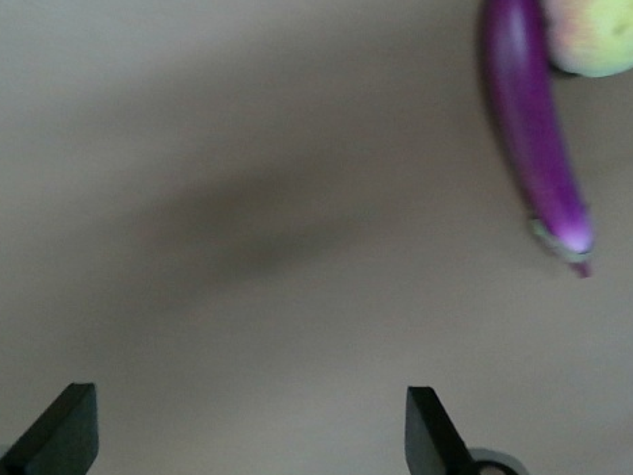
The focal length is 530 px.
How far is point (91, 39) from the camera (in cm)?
31.5
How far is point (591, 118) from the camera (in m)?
0.399
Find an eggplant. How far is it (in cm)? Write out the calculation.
Pixel: (513, 30)
Opposite edges: (502, 135), (557, 122)
Apparent span = sqrt((557 - 502)^2 + (135 - 122)^2) = 57 px
Physical span: about 3.7 cm
Depth = focal length * physical span / apparent span = 530 * 3.7 / 57 = 34.4 cm
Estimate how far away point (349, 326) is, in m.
0.416
